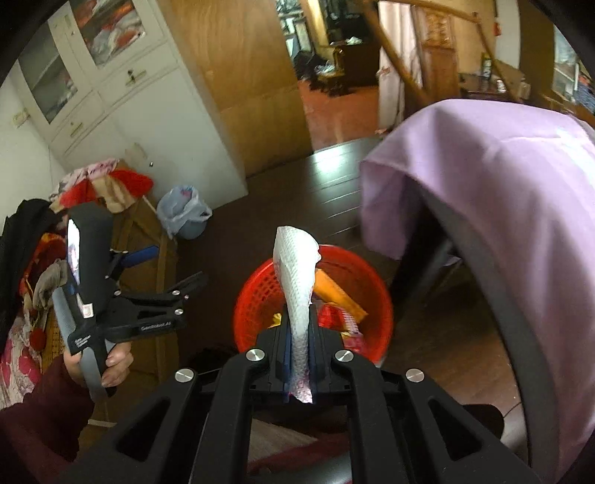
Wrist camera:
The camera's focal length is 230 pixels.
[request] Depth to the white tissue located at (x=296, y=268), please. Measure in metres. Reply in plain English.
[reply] Its depth is about 0.111 meters.
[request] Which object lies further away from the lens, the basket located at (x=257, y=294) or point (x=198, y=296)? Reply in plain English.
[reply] Point (x=198, y=296), it's more distant.
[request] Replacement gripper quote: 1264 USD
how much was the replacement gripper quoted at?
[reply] The replacement gripper was quoted at 1264 USD.
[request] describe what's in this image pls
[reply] A wrist-level view of a room with a dark floor, where a black gripper holds a white tissue-like item over a red basket, with a hand holding another gripper on the left, white cabinets behind and a purple-covered piece of furniture on the right.
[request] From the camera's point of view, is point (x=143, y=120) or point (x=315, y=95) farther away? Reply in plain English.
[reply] Point (x=315, y=95), it's more distant.
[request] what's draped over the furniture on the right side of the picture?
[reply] A light purple cloth
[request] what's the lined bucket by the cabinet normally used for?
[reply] Holding trash
